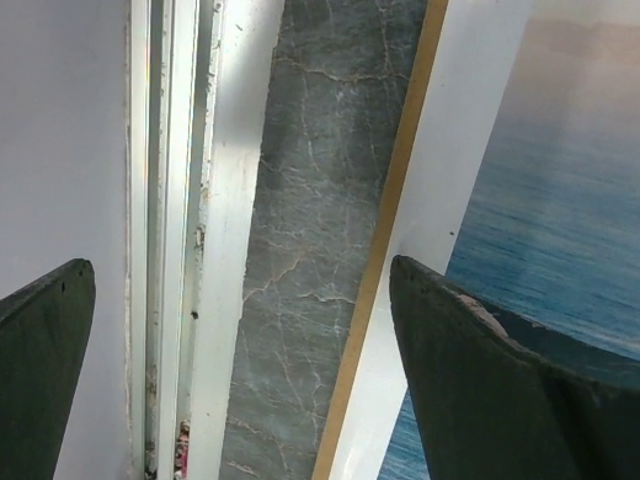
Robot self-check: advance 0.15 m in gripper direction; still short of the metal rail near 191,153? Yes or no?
No.
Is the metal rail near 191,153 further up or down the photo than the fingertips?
Up.
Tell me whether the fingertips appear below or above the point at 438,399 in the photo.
Above.
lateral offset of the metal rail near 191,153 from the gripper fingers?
Left: 0.7 in.
